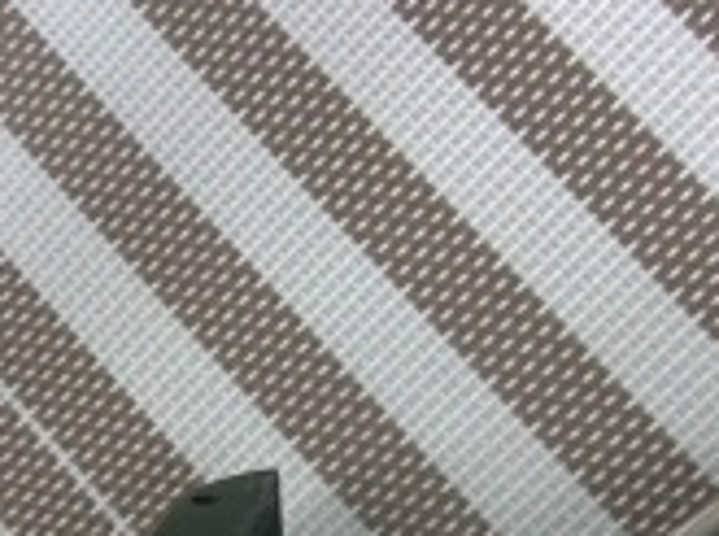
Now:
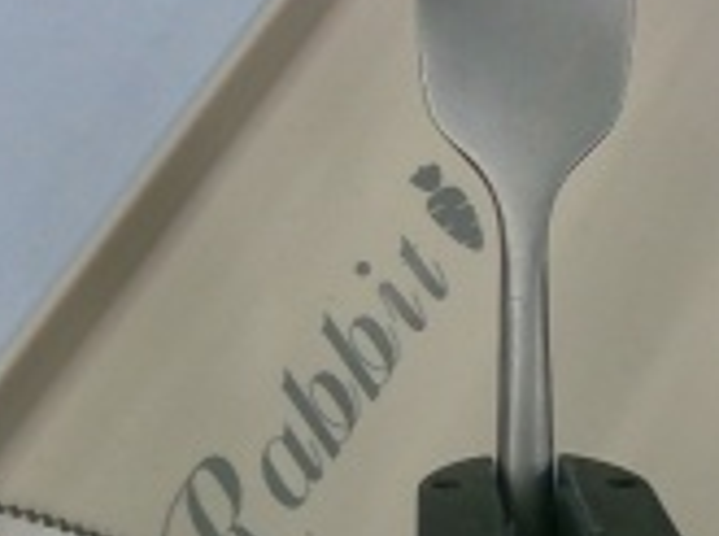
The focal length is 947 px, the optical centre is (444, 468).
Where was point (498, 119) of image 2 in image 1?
moved
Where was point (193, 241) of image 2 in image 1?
out of view
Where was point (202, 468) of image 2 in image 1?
out of view
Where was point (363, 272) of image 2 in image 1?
out of view
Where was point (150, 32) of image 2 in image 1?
out of view
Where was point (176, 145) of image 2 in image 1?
out of view
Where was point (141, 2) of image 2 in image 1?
out of view
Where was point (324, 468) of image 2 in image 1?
out of view
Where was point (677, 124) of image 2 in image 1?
out of view
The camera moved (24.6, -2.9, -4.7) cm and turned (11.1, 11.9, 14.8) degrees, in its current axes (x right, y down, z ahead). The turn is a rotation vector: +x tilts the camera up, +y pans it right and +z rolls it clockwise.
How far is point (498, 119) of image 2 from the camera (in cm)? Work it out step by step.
Match in image 1: it moved, so can't triangulate
Depth ≈ 8.9 cm
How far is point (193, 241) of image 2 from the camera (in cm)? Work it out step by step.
Match in image 1: out of view, so can't triangulate
Depth ≈ 18.3 cm
